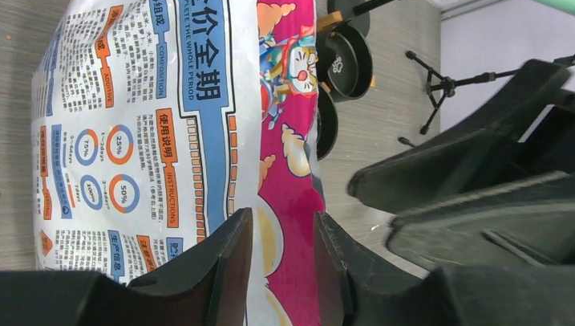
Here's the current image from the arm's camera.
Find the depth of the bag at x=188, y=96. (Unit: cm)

Approximately 17.4 cm.

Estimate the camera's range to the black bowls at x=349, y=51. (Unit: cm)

That's 62.4 cm.

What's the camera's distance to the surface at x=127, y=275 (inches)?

8.5 in.

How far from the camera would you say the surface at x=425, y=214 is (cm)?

Close to 12.5 cm.

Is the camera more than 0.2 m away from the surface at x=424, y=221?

Nope

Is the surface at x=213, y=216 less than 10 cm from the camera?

Nope

